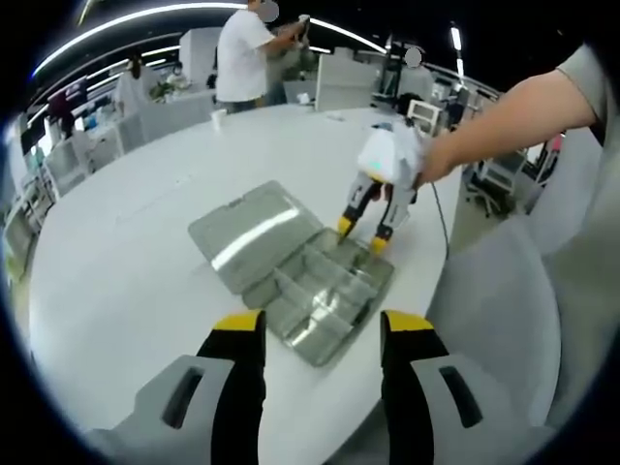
Prompt: Say whether the point at 454,294 is located less than 17 centimeters from the camera that shot this.
Response: no

Prompt: Say whether the point at 330,60 is located less than 56 centimeters from the camera that shot this.
Response: no

Prompt: Say whether the point at 438,281 is located less than 20 centimeters from the camera that shot this.
Response: no

Prompt: Say whether the point at 327,94 is located less than 50 centimeters from the camera that shot this.
Response: no

